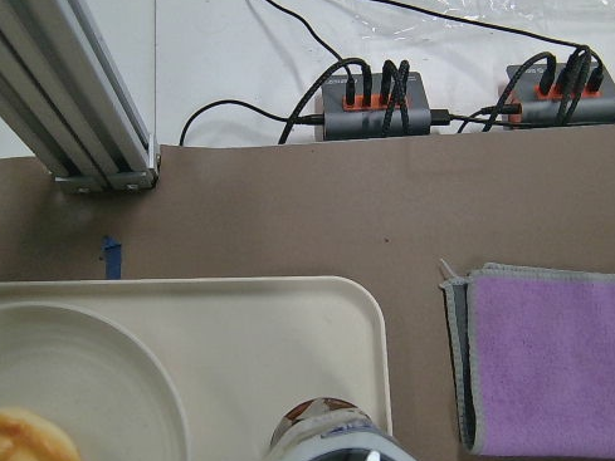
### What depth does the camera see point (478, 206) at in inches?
16.2

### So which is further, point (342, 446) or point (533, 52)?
point (533, 52)

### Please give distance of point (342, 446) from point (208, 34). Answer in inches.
19.0

